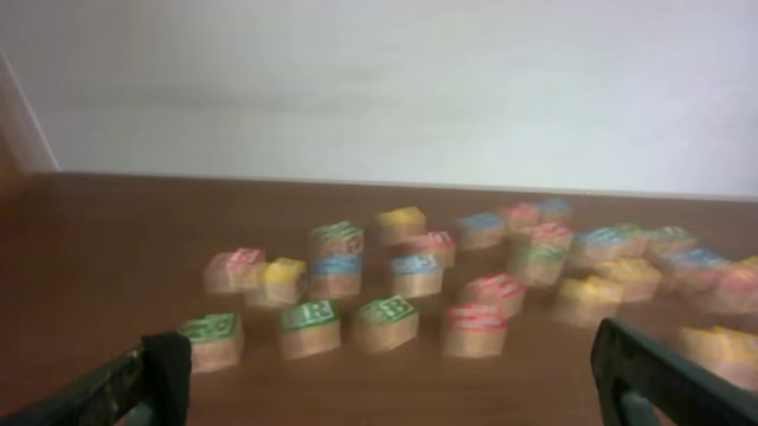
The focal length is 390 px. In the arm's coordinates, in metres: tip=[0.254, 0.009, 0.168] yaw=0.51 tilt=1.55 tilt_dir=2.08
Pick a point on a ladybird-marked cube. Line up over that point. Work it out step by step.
Ladybird-marked cube: at (312, 318)
Going straight down, the gripper lands: below the picture
Gap right in the picture ≈ -0.048 m
Gap up in the picture ≈ 0.176 m
Picture right, in the arm's axes = (cos(yaw), sin(yaw)) = (cos(0.51), sin(0.51)) = (0.873, 0.488)
Picture up, in the arm's axes = (-sin(yaw), cos(yaw)) = (-0.488, 0.873)
Move = gap right × picture right + gap up × picture up = -0.048 × (0.873, 0.488) + 0.176 × (-0.488, 0.873) = (-0.128, 0.130) m
New position = tip + move = (0.254, 0.009) + (-0.128, 0.130) = (0.126, 0.139) m
Length of the move = √((-0.128)² + 0.130²) = 0.182 m
Lined up before moving (within 0.02 m)? 0.182 ≥ 0.02, so no
